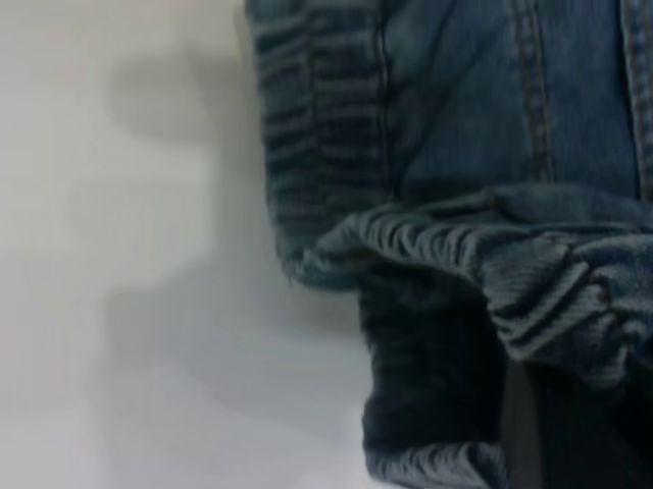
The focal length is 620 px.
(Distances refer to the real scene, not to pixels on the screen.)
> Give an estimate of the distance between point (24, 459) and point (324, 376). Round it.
Best guess: 11 centimetres.
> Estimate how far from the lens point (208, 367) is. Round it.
I'd estimate 22 centimetres.
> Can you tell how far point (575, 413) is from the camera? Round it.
10 centimetres.
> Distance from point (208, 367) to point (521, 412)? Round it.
About 14 centimetres, straight-line.
